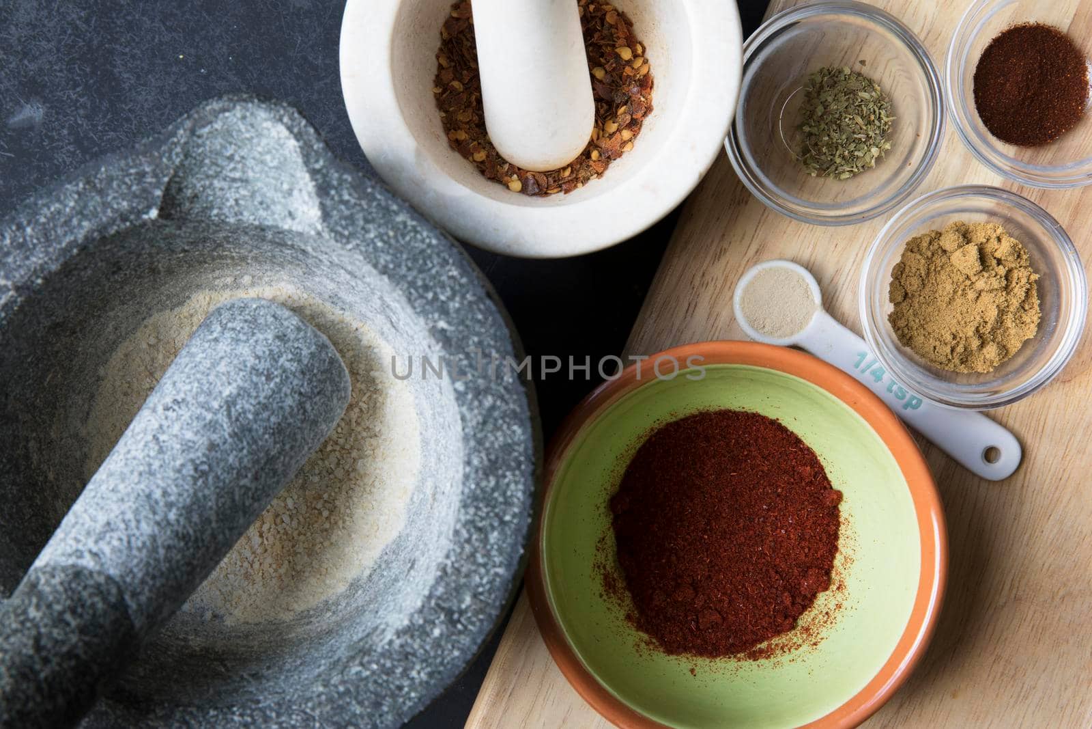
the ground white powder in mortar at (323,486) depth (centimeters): 33.0
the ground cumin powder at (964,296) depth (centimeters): 35.1
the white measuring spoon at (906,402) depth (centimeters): 35.4
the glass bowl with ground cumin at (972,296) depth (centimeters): 35.0
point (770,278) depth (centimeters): 35.4
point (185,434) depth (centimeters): 29.3
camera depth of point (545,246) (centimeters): 32.4
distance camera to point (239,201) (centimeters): 29.4
